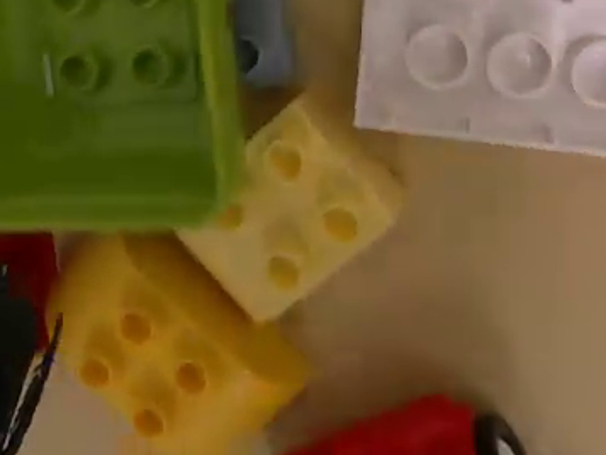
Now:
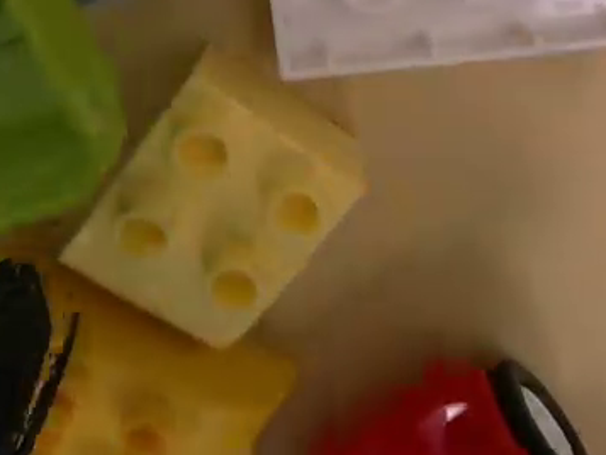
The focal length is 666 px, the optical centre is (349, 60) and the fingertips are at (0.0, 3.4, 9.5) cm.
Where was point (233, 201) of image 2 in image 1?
[297, 204]
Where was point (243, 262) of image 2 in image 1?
[294, 252]
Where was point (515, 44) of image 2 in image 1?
[538, 139]
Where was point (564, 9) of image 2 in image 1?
[584, 121]
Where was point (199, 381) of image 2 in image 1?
[237, 346]
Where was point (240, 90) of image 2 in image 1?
[323, 124]
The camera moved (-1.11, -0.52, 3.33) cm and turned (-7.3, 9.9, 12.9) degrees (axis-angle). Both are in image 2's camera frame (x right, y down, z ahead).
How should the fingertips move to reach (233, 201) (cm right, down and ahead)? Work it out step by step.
In image 1: (297, 204)
Lens distortion: small
With the camera's turn undone = (297, 204) rotated by (7.3, -9.9, -12.9) degrees = (206, 141)
Parallax in y = 141 - 201 = -60 px
Pixels from centre = 141 - 60 = 81 px
Depth = (focal length · move down - pixels from centre · move ahead) / parallax = (666 · (-0.52) - 81 · 3.33) / (-60) = (-346.32 - 269.73) / (-60) = -616.05 / (-60) = 10.3 cm
Right of the camera = (x - centre x) · depth / focal length = (233 - 349) · 10.3 / 666 = -1.8 cm
Down from the camera = (y - centre y) · depth / focal length = (201 - 60) · 10.3 / 666 = 2.2 cm
Offset = (right, down, depth) - fingertips = (-1.8, 2.2, 10.3) - (0.0, 3.4, 9.5) = (-1.8, -1.2, 0.8) cm
Is that point where the fingertips would close? maybe
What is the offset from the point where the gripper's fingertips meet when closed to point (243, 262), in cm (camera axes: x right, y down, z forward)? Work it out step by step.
In image 1: (294, 252)
Lens distortion: small
With the camera's turn undone = (294, 252) rotated by (7.3, -9.9, -12.9) degrees = (215, 187)
Parallax in y = 187 - 262 = -75 px
Pixels from centre = 187 - 60 = 127 px
Depth = (focal length · move down - pixels from centre · move ahead) / parallax = (666 · (-0.52) - 127 · 3.33) / (-75) = (-346.32 - 422.91) / (-75) = -769.23 / (-75) = 10.3 cm
Right of the camera = (x - centre x) · depth / focal length = (243 - 349) · 10.3 / 666 = -1.6 cm
Down from the camera = (y - centre y) · depth / focal length = (262 - 60) · 10.3 / 666 = 3.1 cm
Offset = (right, down, depth) - fingertips = (-1.6, 3.1, 10.3) - (0.0, 3.4, 9.5) = (-1.6, -0.3, 0.8) cm
Is that point where the fingertips would close? maybe
